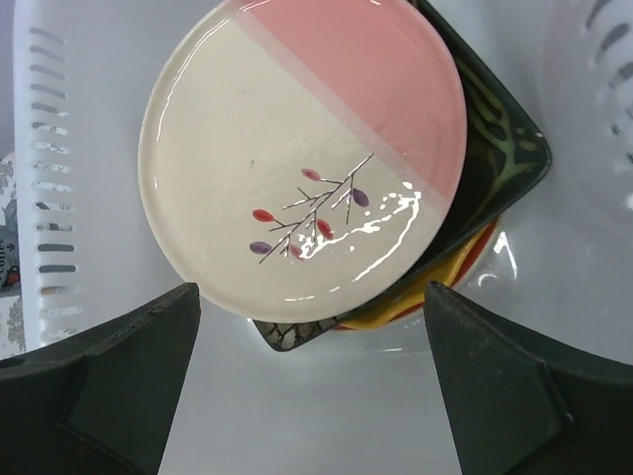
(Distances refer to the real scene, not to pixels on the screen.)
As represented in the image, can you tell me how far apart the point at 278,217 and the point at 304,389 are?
0.142 m

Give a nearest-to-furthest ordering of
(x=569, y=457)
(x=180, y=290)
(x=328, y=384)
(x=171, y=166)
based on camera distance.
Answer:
1. (x=569, y=457)
2. (x=180, y=290)
3. (x=171, y=166)
4. (x=328, y=384)

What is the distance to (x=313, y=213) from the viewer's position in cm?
23.2

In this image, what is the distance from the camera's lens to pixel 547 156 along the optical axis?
0.184 metres

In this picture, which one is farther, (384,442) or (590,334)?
(384,442)

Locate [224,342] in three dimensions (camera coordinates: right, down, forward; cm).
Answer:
(-7.8, 8.8, 33.4)

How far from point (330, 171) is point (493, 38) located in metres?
0.143

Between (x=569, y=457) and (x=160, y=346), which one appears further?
(x=160, y=346)

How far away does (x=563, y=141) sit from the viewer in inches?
9.20

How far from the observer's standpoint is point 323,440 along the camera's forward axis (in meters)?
0.291

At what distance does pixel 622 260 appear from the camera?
0.224m

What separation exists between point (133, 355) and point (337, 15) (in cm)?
21.4

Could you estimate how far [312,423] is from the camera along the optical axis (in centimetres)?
29.6

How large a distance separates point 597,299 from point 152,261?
0.909ft

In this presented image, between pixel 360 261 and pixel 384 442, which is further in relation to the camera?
pixel 384 442

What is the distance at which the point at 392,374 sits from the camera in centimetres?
27.5

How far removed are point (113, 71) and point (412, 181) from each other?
0.679 feet

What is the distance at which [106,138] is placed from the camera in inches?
10.14

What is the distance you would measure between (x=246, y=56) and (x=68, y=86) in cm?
11.0

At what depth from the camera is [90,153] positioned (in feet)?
0.810

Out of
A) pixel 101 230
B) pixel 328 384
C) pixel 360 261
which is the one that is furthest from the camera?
pixel 328 384

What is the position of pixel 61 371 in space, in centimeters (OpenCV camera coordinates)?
(-4.5, 2.4, 6.9)

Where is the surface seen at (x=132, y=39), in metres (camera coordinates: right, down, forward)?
(-0.123, -0.132, 0.265)
